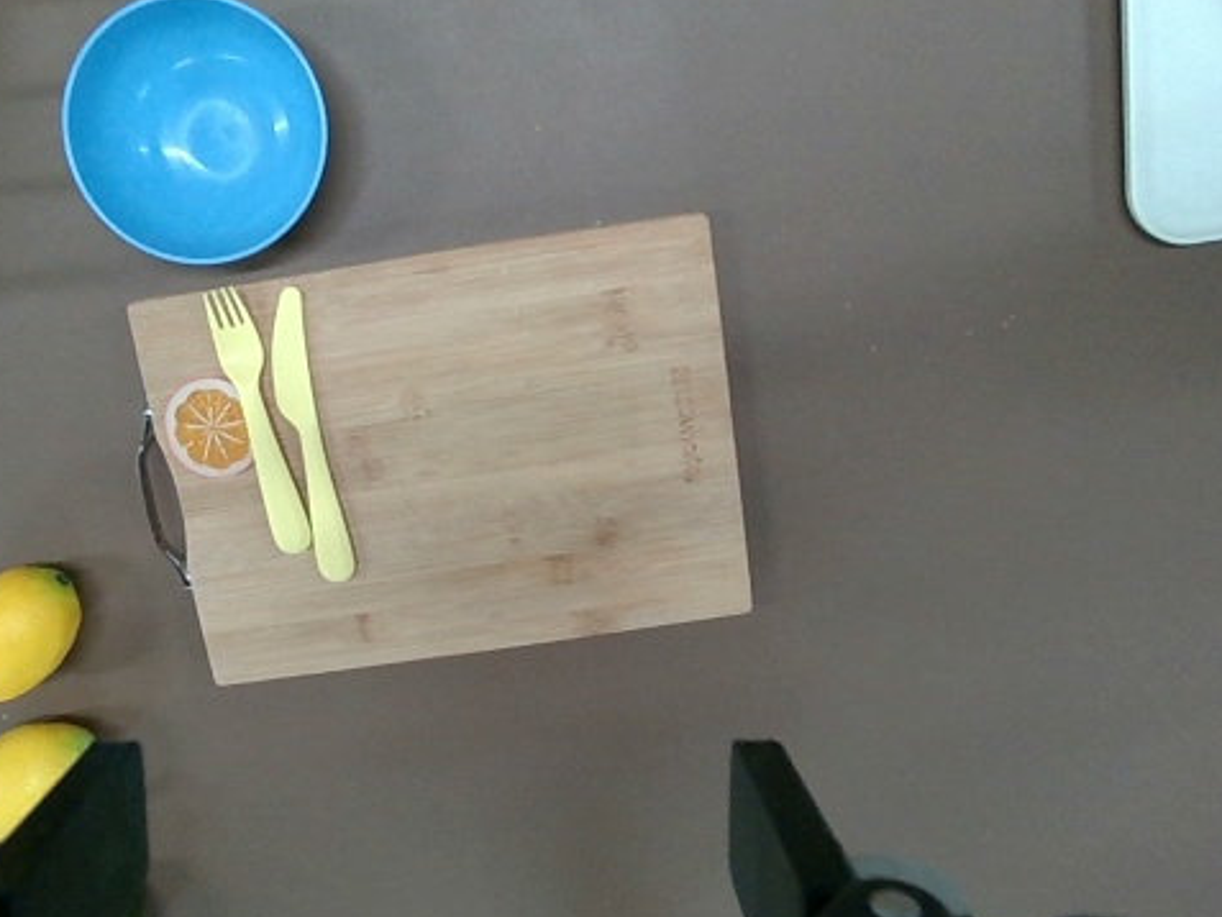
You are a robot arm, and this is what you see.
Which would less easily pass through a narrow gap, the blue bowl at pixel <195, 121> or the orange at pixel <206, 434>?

the blue bowl

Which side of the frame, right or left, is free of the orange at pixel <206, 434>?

right

